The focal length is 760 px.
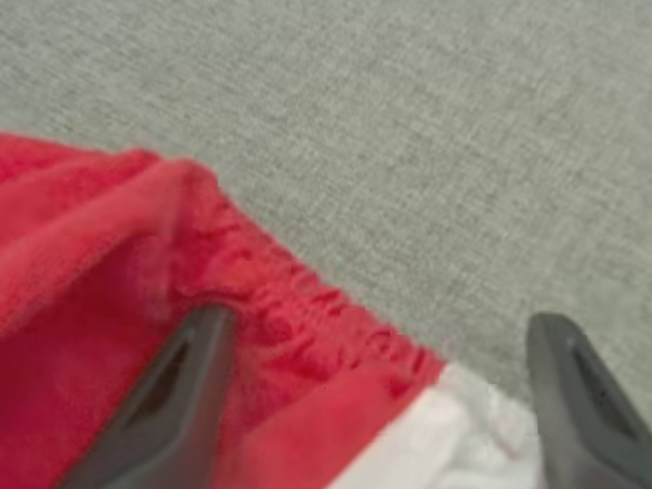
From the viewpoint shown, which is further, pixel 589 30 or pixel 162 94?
pixel 589 30

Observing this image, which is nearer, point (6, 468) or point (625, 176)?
point (6, 468)

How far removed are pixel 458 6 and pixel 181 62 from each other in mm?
60

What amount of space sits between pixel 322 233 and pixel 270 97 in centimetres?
3.2

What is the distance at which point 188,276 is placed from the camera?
116 millimetres

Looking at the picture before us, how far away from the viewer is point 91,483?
0.251 ft

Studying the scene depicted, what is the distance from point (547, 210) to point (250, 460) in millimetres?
68

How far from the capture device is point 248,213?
0.408 ft

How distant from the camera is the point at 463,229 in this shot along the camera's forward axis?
0.414 feet

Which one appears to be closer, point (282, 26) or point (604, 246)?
point (604, 246)

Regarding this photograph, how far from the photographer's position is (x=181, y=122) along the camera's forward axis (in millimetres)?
136

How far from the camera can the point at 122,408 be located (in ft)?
0.29

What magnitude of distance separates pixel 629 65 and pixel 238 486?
0.386ft

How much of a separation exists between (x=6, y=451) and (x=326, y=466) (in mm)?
41

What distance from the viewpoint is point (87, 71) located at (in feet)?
0.47

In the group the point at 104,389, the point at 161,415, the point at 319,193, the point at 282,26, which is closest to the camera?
the point at 161,415

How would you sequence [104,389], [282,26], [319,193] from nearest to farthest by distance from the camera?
[104,389]
[319,193]
[282,26]

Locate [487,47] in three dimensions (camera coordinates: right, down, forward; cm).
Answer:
(3.3, -4.0, 15.5)

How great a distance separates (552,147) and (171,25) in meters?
0.08

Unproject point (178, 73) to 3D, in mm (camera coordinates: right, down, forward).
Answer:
(-27, -32, 144)

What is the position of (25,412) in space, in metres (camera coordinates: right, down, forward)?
(-0.039, 0.022, 0.101)

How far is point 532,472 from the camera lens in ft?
0.32

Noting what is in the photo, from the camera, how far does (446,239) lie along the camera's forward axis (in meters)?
0.12
